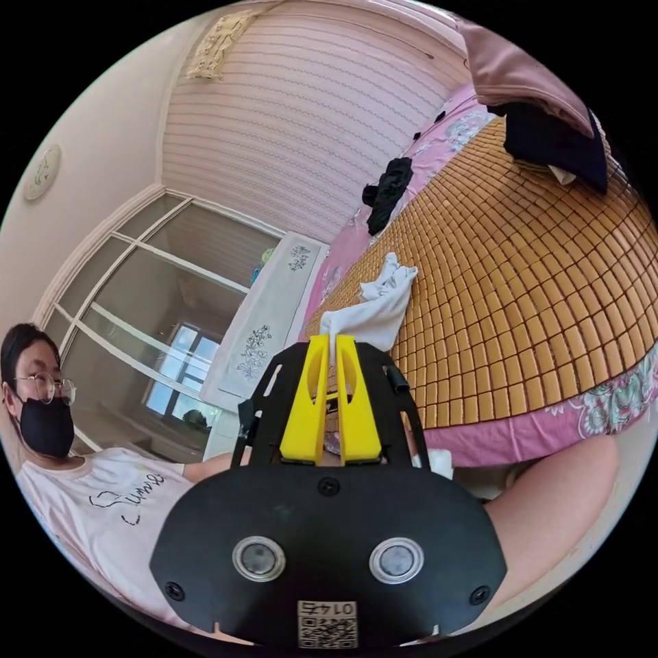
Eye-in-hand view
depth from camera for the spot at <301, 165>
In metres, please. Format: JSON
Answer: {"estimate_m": 1.249}
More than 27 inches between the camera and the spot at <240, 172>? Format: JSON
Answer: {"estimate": true}
